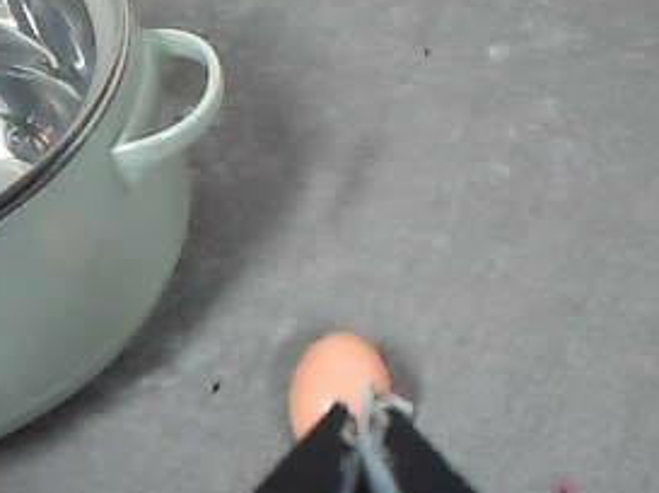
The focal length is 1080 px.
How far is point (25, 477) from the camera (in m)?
0.466
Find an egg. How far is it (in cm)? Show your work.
Position in the image: (341, 366)
Endpoints: (288, 397), (379, 357)
Apparent size = sqrt((379 - 288)^2 + (397 - 357)^2) = 99 px
Actual size: about 4.1 cm
Distance from the camera = focal length * actual size / apparent size = 1080 * 4.1 / 99 = 44.7 cm
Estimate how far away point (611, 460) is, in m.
0.453
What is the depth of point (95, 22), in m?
0.452
